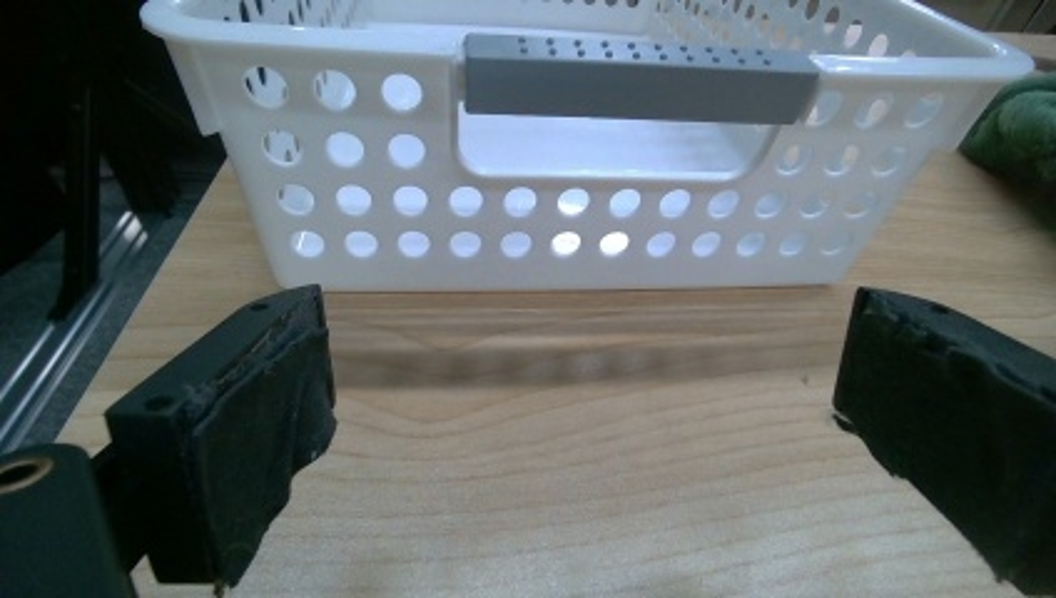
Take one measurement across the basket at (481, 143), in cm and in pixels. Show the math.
Actual size ≈ 19.8 cm
Edges: (225, 145), (955, 145)
Size in pixels = 955 − 225 = 730 px
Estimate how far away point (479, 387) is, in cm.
15.0
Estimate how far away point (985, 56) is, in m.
0.145
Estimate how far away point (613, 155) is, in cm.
24.9
